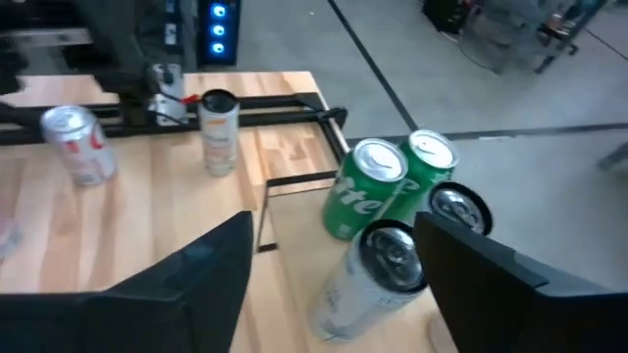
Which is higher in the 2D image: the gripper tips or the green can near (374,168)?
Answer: the green can near (374,168)
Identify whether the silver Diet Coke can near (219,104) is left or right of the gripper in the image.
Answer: left
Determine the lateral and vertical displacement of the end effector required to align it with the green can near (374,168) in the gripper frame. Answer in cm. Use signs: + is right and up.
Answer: +4.8, -4.6
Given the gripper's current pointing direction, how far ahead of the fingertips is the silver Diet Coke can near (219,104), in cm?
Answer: 38.7
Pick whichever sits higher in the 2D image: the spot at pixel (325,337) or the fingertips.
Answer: the fingertips
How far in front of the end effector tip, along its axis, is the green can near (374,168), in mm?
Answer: 191
